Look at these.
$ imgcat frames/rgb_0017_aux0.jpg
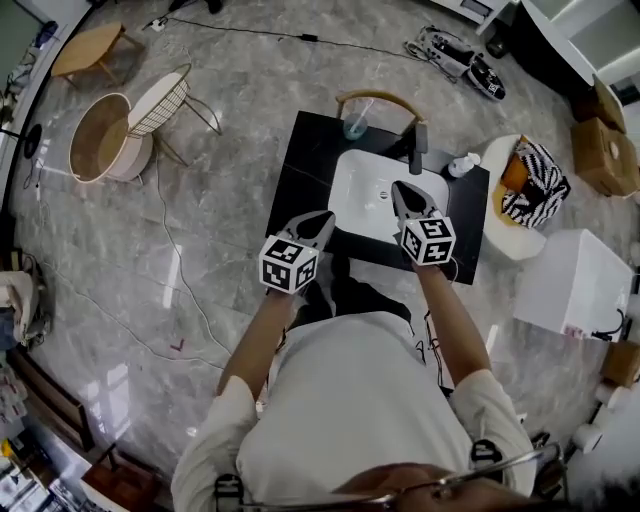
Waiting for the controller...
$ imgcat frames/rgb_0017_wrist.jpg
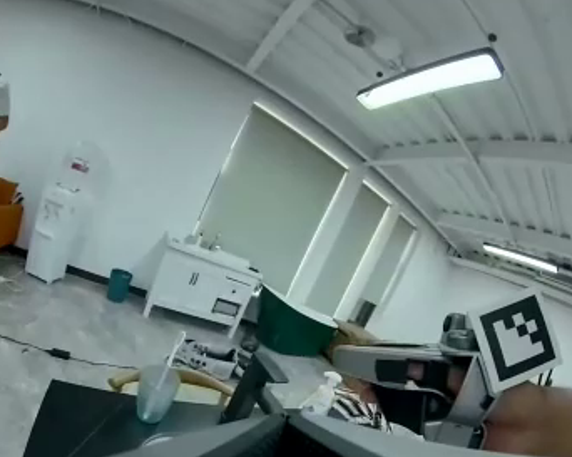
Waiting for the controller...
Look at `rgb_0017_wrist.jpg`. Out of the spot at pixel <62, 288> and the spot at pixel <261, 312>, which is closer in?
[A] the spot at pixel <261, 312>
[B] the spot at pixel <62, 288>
B
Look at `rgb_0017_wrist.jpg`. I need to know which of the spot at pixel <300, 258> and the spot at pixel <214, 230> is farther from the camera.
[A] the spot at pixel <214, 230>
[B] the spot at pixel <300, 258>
B
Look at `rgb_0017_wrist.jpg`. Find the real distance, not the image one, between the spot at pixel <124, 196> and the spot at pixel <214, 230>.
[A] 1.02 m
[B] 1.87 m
A
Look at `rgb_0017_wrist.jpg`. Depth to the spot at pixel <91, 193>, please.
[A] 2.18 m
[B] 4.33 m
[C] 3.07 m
A
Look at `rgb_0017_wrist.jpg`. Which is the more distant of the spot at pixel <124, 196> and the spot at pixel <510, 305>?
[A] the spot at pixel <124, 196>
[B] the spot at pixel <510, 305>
A
